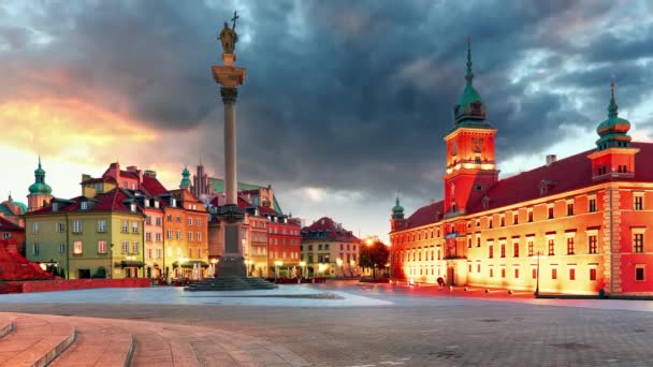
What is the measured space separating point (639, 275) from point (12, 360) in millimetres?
56862

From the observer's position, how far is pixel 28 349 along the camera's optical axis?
10945 millimetres

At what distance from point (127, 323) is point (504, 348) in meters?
13.7

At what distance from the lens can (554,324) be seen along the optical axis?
72.1 ft

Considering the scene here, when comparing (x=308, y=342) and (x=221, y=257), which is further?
(x=221, y=257)

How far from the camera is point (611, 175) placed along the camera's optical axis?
2120 inches

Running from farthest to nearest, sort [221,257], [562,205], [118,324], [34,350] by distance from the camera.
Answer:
[562,205] > [221,257] > [118,324] > [34,350]

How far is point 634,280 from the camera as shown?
52.8 metres

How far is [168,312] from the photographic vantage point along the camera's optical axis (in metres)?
27.0

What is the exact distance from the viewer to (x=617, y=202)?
53188mm

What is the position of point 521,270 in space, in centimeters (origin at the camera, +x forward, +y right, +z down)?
(6931, 2521, 1132)

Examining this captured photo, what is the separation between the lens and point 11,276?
2045 inches

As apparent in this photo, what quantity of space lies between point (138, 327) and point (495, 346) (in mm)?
11832

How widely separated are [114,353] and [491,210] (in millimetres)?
72279

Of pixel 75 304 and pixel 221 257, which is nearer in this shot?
pixel 75 304

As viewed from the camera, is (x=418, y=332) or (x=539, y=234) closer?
(x=418, y=332)

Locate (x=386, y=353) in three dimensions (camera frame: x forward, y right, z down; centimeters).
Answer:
(1432, 159, 455)

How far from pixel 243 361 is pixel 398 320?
1183 cm

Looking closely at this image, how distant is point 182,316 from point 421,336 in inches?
493

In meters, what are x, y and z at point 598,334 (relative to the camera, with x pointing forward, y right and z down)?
(18.62, 9.46, 5.24)

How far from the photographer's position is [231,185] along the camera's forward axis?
166ft

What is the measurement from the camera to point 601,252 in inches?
2140

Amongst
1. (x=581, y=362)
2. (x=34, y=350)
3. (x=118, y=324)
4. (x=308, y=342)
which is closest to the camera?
(x=34, y=350)
